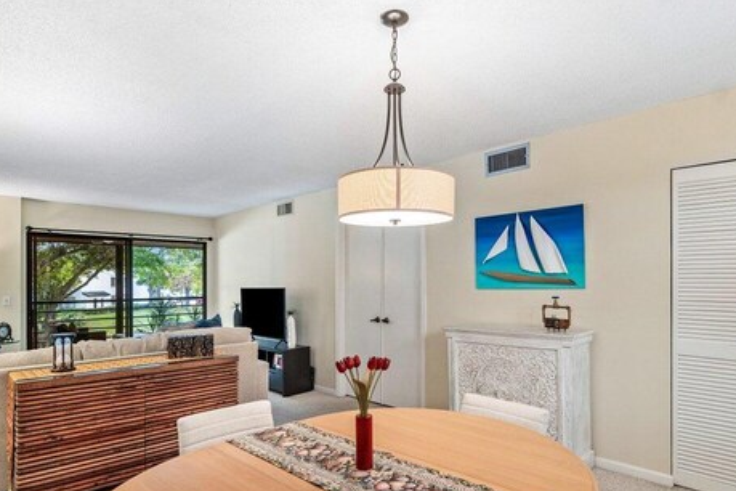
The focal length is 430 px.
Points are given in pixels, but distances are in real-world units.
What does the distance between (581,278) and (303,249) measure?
3470 mm

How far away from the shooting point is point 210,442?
1.73m

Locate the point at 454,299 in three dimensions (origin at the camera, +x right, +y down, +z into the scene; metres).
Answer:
(0.82, 0.53, 4.13)

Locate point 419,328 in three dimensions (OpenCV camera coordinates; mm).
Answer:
(518, 872, 4410)

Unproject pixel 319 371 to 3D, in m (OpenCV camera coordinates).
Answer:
(-0.63, 1.64, 5.40)

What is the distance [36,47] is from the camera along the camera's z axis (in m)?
2.22

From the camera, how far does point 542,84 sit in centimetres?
278

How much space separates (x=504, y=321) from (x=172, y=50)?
10.2 feet

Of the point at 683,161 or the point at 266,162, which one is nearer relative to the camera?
the point at 683,161

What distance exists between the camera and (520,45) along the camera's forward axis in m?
2.35

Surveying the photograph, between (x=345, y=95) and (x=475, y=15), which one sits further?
(x=345, y=95)

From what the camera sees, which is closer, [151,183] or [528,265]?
[528,265]

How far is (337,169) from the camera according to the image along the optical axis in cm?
460

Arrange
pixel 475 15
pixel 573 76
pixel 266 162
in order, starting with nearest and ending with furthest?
pixel 475 15 → pixel 573 76 → pixel 266 162

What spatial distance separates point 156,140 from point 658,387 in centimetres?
424

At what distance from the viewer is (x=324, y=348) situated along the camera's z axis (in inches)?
212

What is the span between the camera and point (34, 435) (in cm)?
225

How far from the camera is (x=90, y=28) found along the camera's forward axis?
2.09m

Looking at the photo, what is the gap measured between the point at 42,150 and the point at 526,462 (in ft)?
14.5

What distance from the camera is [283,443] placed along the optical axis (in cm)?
159

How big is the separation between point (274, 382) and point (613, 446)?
3.61m

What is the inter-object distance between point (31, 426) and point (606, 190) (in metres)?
4.05

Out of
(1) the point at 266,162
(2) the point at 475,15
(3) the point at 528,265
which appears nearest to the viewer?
(2) the point at 475,15
